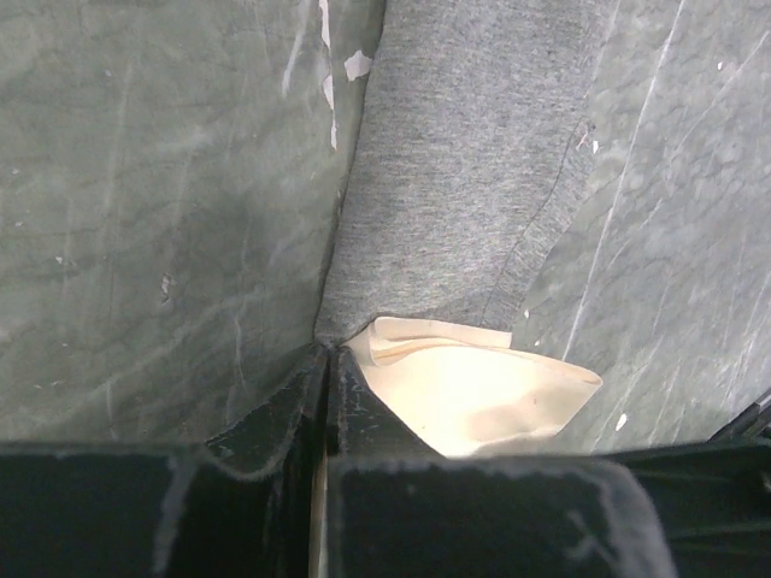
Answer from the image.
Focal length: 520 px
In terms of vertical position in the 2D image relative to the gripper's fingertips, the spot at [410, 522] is further down.
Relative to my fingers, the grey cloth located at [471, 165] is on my right.
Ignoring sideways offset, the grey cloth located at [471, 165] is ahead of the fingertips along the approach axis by 4.7 centimeters.
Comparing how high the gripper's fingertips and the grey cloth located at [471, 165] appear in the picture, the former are lower.
